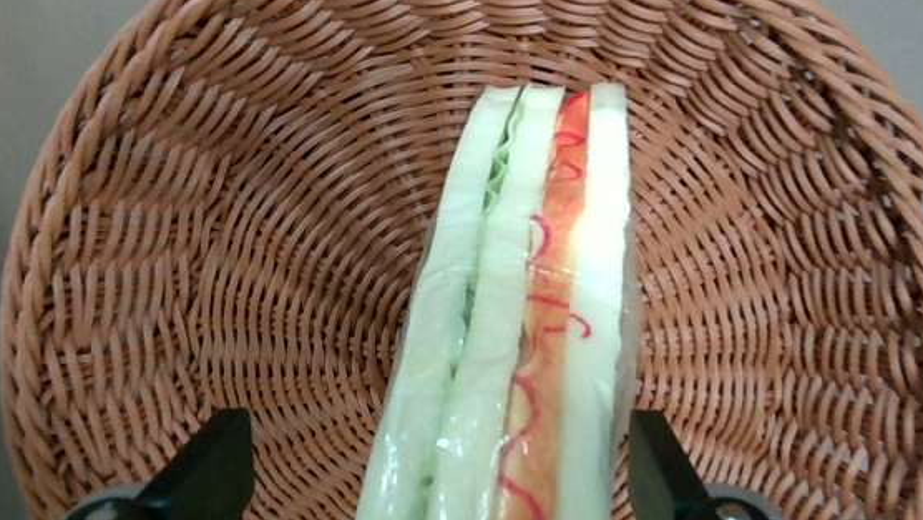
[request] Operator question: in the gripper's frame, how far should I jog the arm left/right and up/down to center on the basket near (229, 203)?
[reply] Left: 8.4 cm; up: 4.3 cm
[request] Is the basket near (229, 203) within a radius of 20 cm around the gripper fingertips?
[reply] Yes
